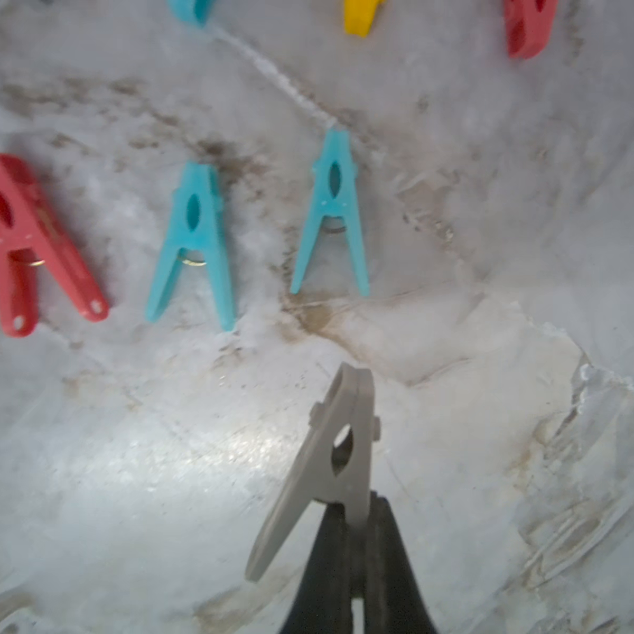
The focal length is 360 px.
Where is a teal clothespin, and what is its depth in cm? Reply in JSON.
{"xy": [333, 199], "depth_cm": 12.6}
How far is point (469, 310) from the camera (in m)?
0.16
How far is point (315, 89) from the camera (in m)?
0.13
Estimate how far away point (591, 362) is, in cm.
17.1
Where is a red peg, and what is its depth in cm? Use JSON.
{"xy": [527, 43], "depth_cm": 12.4}
